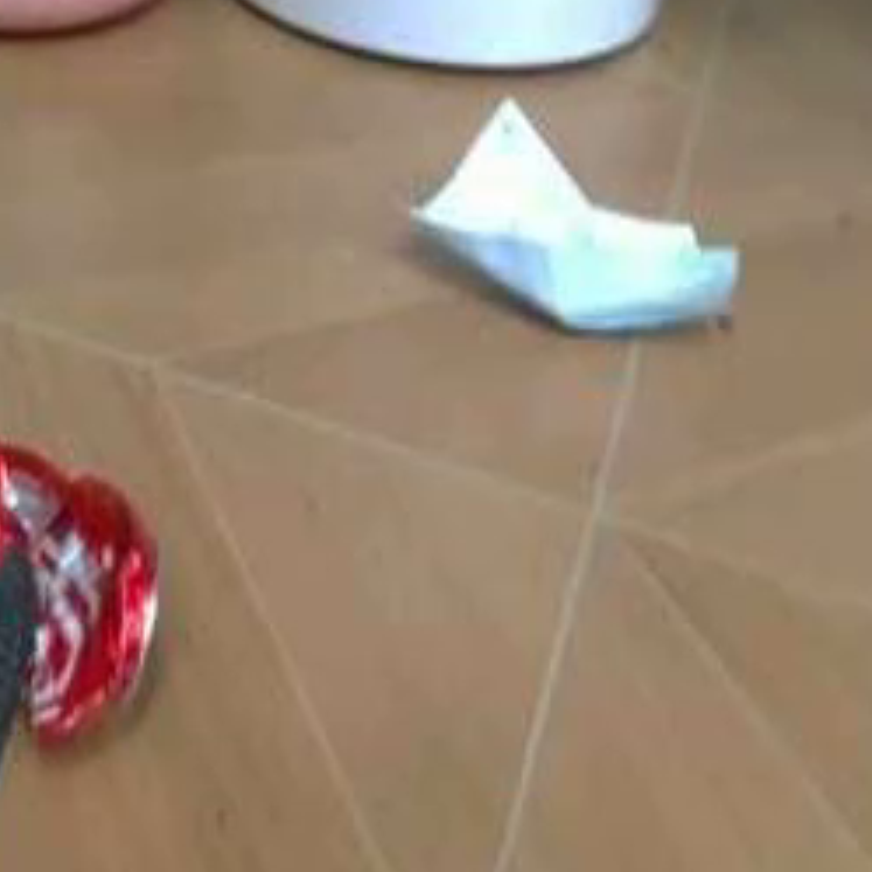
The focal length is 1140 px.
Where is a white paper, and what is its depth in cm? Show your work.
Position in the image: (600, 271)
Edges: (461, 162), (695, 321)
Size in the image = √((695 − 461)² + (321 − 162)²) = 283 px
True size ≈ 14.0 cm
Depth = focal length × true size / size in the image = 1140 × 14.0 / 283 = 56.4 cm
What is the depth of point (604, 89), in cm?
77.2
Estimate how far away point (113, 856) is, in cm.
35.8
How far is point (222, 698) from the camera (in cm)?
40.2
